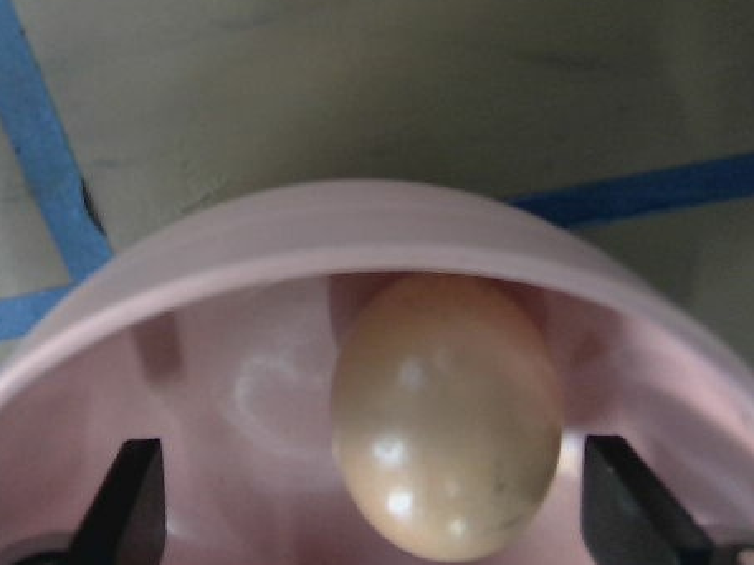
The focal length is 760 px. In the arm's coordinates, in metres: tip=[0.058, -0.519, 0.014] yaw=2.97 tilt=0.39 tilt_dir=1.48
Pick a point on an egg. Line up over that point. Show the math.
Egg: pixel (447, 413)
Going straight down, the gripper lands at: (369, 463)
Gap right in the picture ~ 0.011 m
Gap up in the picture ~ 0.032 m
Picture right, in the arm's axes = (cos(yaw), sin(yaw)) = (cos(2.97), sin(2.97)) = (-0.985, 0.171)
Picture up, in the arm's axes = (-sin(yaw), cos(yaw)) = (-0.171, -0.985)
Move = gap right * picture right + gap up * picture up = 0.011 * (-0.985, 0.171) + 0.032 * (-0.171, -0.985) = (-0.016, -0.030) m
Goal = tip + move = (0.058, -0.519) + (-0.016, -0.030) = (0.042, -0.549) m
Distance to move = sqrt((-0.016)**2 + (-0.030)**2) = 0.034 m
Lined up already (within 0.02 m)? 0.034 >= 0.02, so no
